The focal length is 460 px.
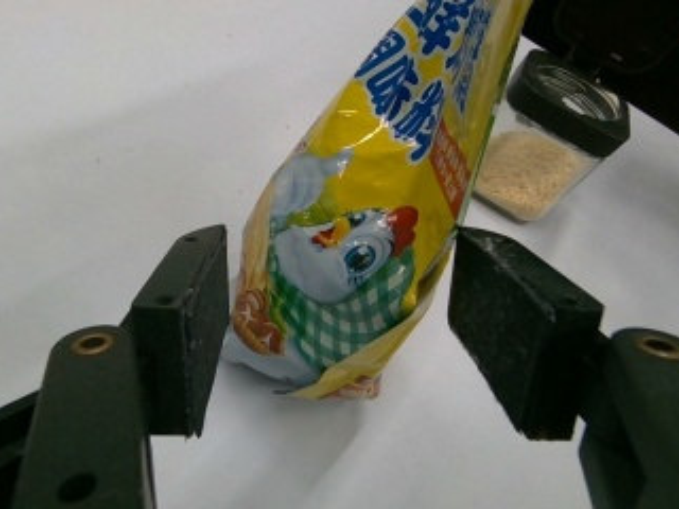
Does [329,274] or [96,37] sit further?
[96,37]

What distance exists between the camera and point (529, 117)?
0.939 feet

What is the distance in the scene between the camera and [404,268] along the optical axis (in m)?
0.12

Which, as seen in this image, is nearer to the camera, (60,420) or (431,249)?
(60,420)

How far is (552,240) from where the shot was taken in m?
0.34

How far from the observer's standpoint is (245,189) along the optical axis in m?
0.26

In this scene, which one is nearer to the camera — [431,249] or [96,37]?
[431,249]

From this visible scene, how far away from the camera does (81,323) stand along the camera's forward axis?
17.9 centimetres

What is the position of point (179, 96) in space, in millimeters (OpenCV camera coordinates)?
(-102, -101, 284)

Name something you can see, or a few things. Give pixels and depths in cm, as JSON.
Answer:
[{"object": "pouch", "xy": [366, 213], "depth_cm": 13.6}]

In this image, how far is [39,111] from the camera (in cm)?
23.4

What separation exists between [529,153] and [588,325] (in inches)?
9.86

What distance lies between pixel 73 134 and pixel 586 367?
9.99 inches

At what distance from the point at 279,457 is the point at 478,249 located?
0.12 metres

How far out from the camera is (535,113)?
0.928 feet

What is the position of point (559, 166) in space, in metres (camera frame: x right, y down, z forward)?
(0.136, -0.055, 0.300)

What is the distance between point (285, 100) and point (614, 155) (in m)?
0.33

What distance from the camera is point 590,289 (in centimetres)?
32.6
